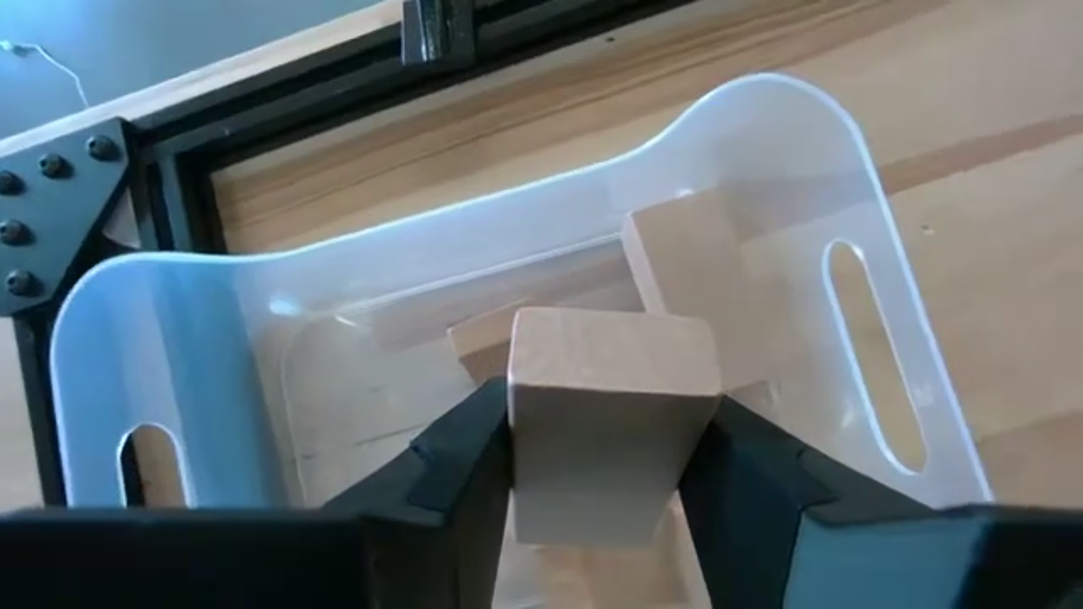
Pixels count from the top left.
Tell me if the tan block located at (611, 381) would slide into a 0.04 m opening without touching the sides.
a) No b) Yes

b

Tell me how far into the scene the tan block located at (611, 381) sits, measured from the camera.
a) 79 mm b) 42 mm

a

